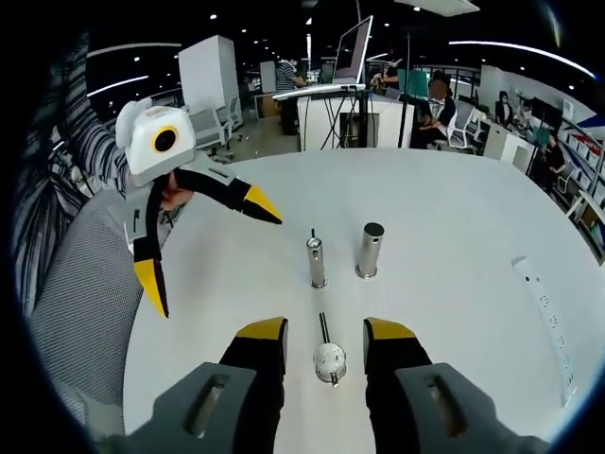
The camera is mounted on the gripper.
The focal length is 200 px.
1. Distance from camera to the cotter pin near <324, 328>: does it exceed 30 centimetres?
No
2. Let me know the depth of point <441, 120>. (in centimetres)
That's 162 centimetres.
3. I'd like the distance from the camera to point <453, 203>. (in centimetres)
It's 31 centimetres away.
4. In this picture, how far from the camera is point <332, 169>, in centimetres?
Point <332, 169> sits about 42 centimetres away.
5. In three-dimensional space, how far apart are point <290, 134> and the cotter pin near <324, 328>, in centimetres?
Somewhere around 366 centimetres.
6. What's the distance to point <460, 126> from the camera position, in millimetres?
It's roughly 1622 millimetres from the lens.
